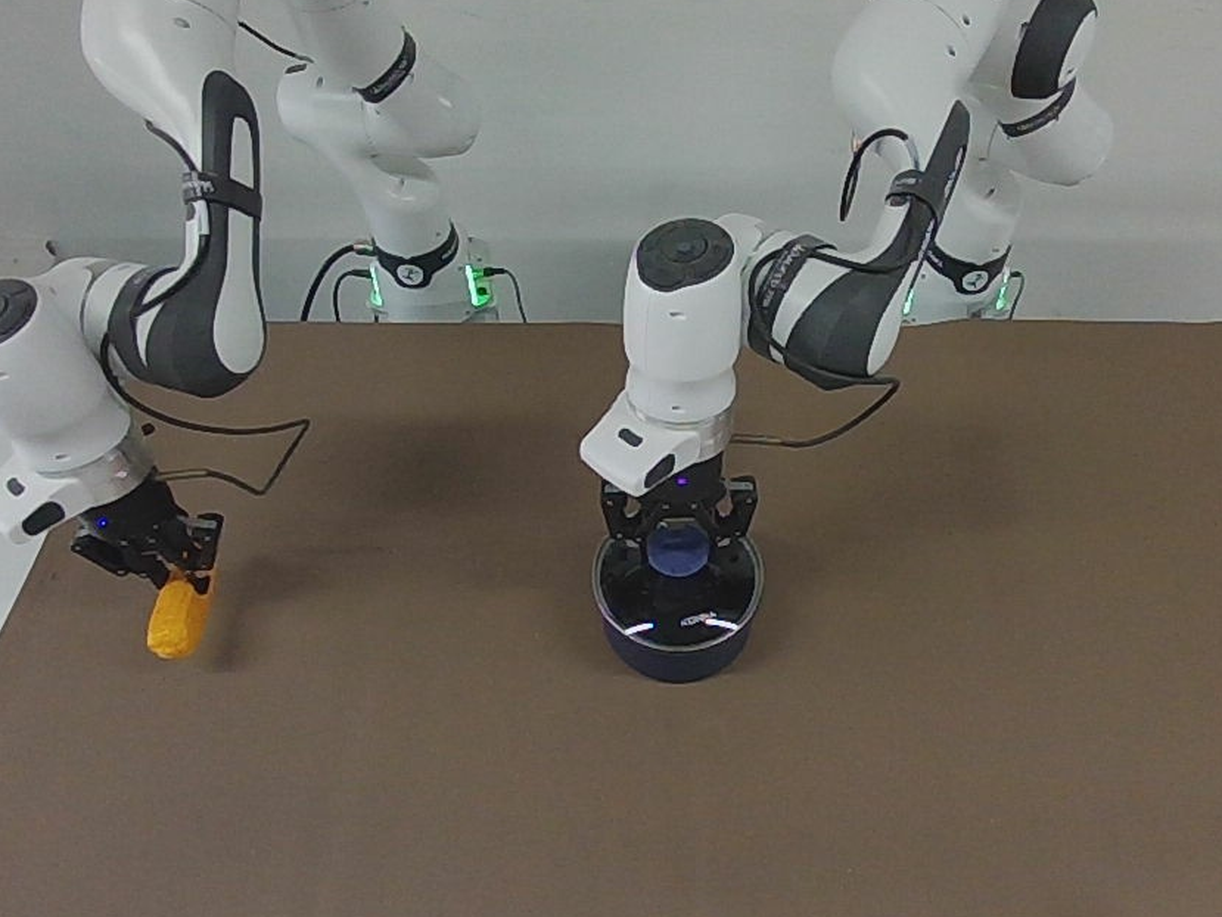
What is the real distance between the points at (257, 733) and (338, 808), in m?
0.121
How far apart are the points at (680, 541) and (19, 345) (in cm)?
55.1
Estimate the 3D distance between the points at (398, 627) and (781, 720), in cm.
41.5
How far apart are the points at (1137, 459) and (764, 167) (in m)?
0.982
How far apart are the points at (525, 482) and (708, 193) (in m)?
0.992
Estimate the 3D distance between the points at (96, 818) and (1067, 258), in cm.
198.5
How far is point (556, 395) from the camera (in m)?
1.169
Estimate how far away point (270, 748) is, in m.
0.884
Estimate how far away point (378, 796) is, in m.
0.860
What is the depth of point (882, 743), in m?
0.899
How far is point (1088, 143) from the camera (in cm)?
108.8
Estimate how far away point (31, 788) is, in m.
0.860
